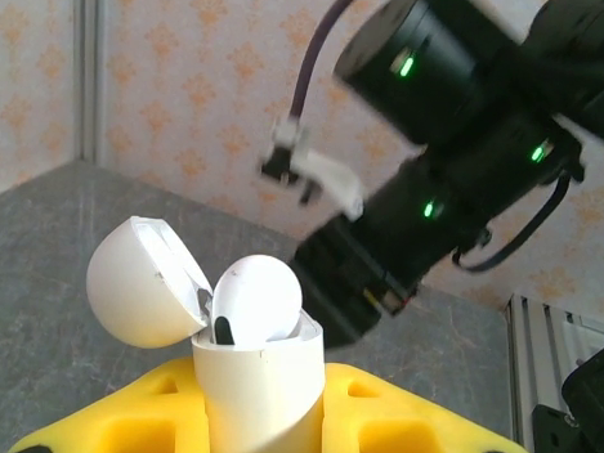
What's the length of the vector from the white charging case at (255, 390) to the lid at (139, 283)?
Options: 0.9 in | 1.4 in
0.9 in

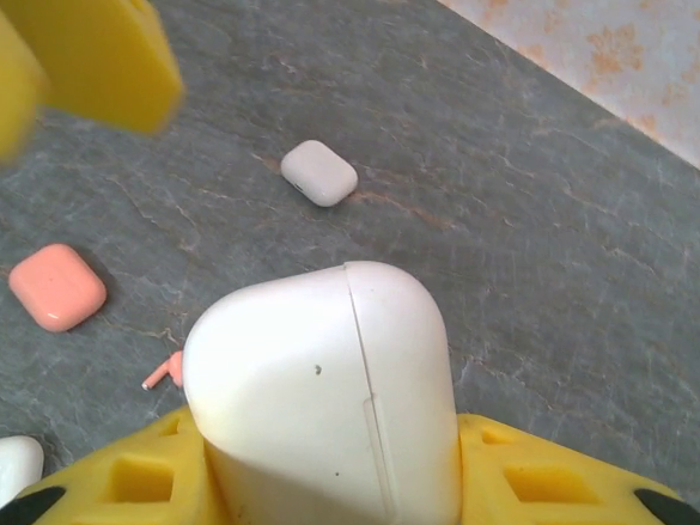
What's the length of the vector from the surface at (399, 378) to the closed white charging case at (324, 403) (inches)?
0.5 in

